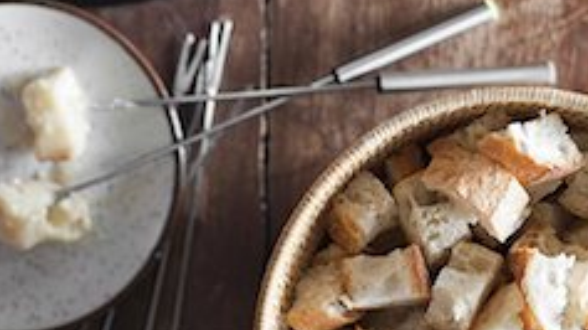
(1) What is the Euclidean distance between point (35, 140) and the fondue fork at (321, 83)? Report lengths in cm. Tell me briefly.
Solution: The distance of point (35, 140) from the fondue fork at (321, 83) is about 15 centimeters.
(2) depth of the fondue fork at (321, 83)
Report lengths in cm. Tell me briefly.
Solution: The fondue fork at (321, 83) has a depth from the camera of 146 centimeters.
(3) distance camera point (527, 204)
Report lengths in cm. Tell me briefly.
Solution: The camera is separated from point (527, 204) by 139 centimeters.
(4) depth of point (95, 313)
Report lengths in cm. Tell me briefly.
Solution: In camera coordinates, point (95, 313) has a depth of 145 centimeters.
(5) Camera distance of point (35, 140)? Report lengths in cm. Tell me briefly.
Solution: From where the picture was taken, point (35, 140) is about 145 centimeters away.
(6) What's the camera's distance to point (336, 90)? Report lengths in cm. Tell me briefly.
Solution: From the lens, point (336, 90) is about 147 centimeters away.
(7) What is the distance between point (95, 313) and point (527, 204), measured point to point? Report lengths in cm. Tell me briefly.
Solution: Measured in 3D, the distance from point (95, 313) to point (527, 204) is 23 centimeters.
